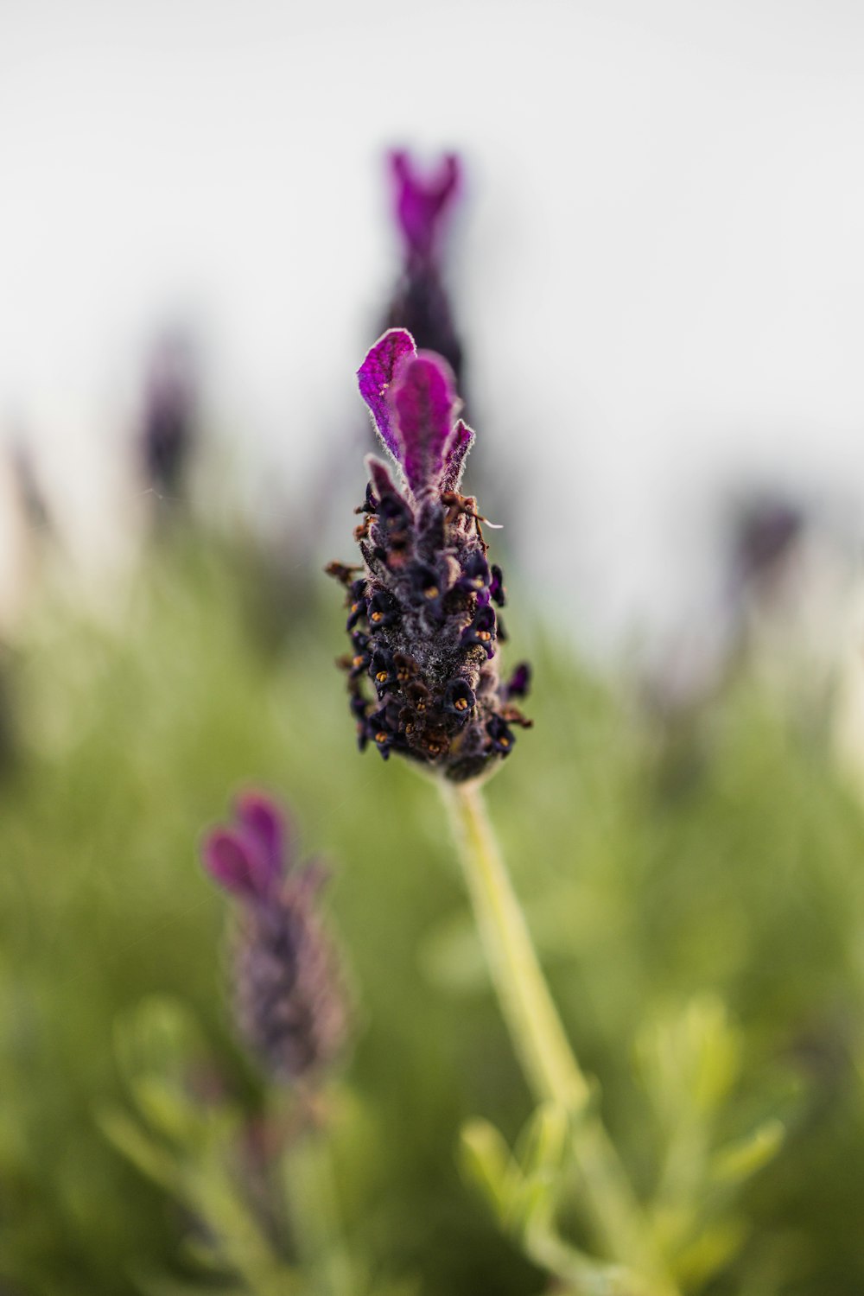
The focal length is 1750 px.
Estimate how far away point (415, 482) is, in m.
0.139
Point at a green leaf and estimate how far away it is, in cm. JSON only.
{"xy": [488, 1164], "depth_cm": 16.8}
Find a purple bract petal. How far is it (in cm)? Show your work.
Position in the image: (424, 417)
Edges: (419, 494), (425, 352)
Span in pixels = √((425 − 419)² + (494 − 352)²) = 142 px
Real span ≈ 1.1 cm
Depth = focal length × real span / span in pixels = 1750 × 1.1 / 142 = 13.6 cm
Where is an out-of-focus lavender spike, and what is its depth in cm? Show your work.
Position in the image: (277, 945)
Edges: (246, 792), (308, 1080)
Span in pixels = √((308 − 246)² + (1080 − 792)²) = 295 px
Real span ≈ 3.2 cm
Depth = focal length × real span / span in pixels = 1750 × 3.2 / 295 = 19.0 cm
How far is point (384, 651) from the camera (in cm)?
14.4
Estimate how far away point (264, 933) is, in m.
0.191
